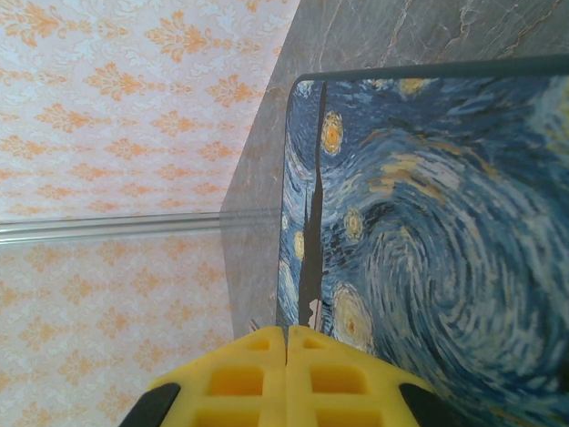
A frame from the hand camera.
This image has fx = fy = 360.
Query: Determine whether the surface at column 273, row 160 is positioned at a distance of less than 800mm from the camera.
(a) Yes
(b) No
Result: (a) Yes
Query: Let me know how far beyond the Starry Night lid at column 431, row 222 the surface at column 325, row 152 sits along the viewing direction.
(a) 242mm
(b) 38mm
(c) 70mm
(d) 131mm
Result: (b) 38mm
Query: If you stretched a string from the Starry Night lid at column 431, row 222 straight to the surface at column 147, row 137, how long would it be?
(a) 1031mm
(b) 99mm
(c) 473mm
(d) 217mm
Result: (c) 473mm
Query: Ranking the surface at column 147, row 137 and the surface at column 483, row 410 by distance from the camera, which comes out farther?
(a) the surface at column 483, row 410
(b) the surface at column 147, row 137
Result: (b) the surface at column 147, row 137
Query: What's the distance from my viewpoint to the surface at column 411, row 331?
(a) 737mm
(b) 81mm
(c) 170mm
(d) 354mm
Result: (b) 81mm
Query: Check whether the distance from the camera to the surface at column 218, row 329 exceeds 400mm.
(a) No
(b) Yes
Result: (b) Yes
